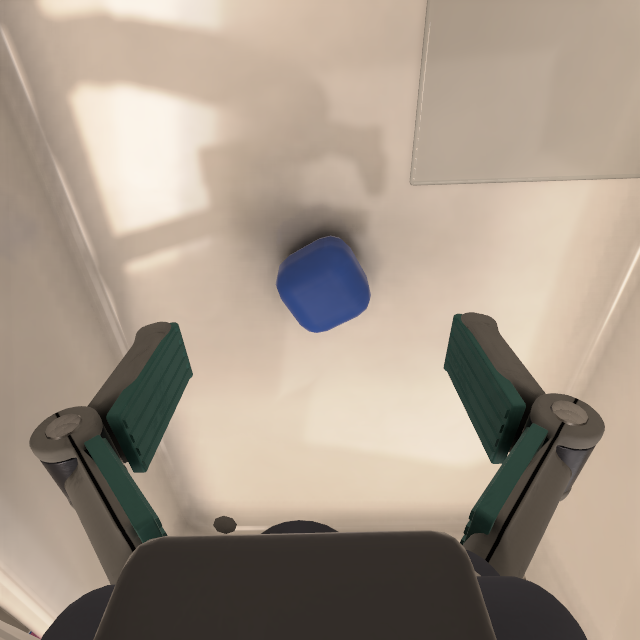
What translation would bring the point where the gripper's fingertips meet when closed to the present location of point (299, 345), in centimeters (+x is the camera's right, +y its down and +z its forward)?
(-1.2, 0.7, 9.7)

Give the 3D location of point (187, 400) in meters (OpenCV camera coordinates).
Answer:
(-0.094, 0.057, 0.259)

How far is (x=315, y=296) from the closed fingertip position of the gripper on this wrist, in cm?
4.4

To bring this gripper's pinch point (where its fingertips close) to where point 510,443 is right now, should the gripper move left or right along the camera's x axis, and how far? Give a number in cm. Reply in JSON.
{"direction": "right", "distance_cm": 5.3}

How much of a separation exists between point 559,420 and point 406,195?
5.10 inches

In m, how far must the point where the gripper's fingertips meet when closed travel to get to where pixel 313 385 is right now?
0.121

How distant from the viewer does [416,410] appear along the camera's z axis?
26.5 centimetres

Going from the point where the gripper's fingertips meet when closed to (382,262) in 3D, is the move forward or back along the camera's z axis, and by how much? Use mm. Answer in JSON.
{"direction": "forward", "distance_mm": 66}

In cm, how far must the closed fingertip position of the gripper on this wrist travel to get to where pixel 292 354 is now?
10.3

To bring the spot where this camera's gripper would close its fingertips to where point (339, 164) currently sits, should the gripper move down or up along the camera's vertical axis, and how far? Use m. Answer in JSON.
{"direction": "up", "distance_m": 0.083}

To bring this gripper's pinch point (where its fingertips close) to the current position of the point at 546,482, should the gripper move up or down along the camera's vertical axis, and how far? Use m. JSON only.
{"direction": "down", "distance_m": 0.027}

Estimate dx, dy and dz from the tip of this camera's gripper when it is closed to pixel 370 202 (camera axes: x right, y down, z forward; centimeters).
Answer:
(2.7, -6.8, 4.8)

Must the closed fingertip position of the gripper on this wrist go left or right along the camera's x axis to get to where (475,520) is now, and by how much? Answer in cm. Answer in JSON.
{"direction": "right", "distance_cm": 3.2}

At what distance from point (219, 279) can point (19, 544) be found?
6.03 inches

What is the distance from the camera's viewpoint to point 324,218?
7.44 inches

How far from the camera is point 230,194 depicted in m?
0.182

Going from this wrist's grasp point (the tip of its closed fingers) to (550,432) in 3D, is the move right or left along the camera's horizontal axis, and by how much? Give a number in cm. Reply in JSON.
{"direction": "right", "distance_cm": 5.5}

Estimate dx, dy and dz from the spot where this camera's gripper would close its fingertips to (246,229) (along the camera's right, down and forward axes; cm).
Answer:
(-3.7, -5.6, 5.6)

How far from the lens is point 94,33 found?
148 millimetres

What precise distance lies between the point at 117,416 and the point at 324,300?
104 millimetres
